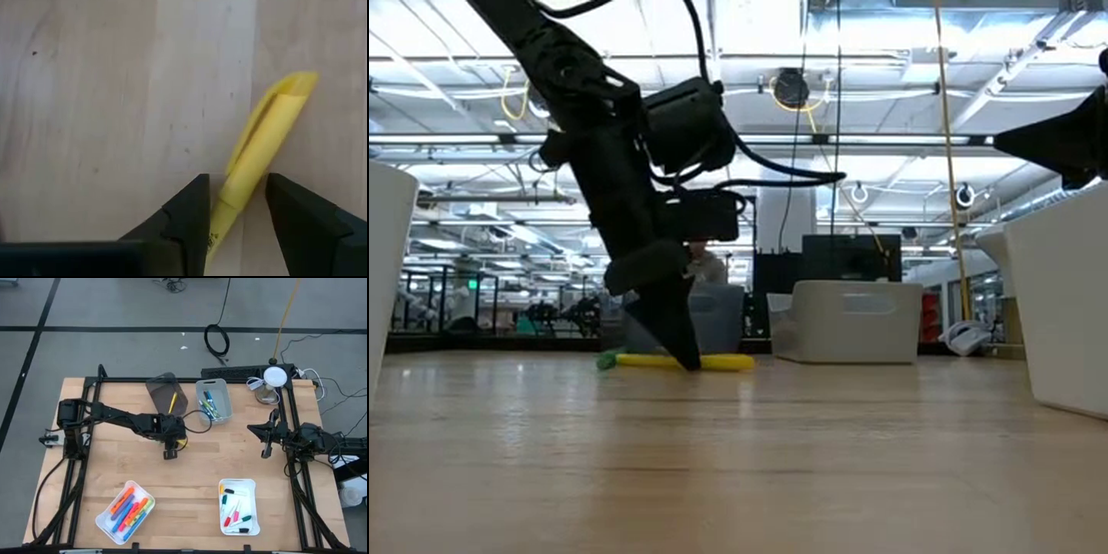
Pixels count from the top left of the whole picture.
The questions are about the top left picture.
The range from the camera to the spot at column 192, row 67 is 0.12 m.
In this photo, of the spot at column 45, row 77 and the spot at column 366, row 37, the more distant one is the spot at column 45, row 77.
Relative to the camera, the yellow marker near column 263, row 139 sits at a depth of 0.10 m.
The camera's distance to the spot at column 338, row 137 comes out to 0.10 m.
